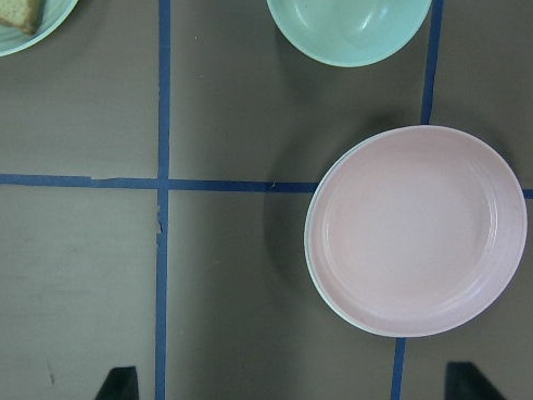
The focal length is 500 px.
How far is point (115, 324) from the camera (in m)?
0.487
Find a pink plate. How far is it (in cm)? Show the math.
Pixel: (416, 226)
Opposite edges: (305, 231), (525, 231)
Apparent size = 525 - 305 = 220 px
Physical size ≈ 20.5 cm
Distance from the camera = focal length · physical size / apparent size = 500 · 20.5 / 220 = 46.6 cm
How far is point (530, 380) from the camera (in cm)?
53.8
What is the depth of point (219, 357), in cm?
50.2
